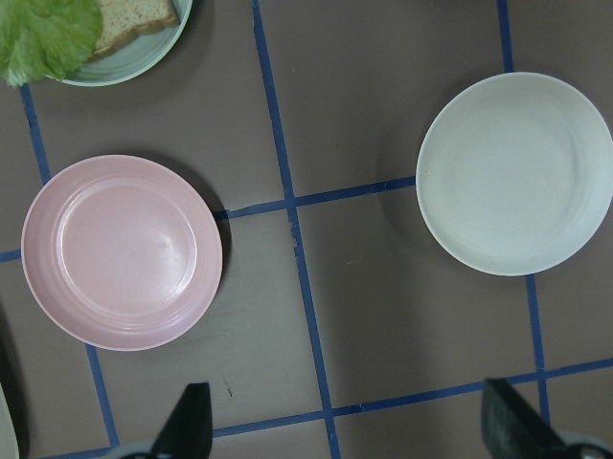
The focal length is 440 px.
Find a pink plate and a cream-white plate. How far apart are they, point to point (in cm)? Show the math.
Pink plate: at (121, 251), depth ≈ 47.2 cm
Cream-white plate: at (514, 174), depth ≈ 46.3 cm
Offset in the image plane ≈ 42.2 cm
Depth offset = 47.2 - 46.3 = 0.9 cm
Total distance = √(offset in the image plane² + depth offset²) = √(42.2² + 0.9²) = 42.2 cm
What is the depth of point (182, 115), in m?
0.457
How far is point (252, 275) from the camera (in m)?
0.479
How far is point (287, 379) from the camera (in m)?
0.494
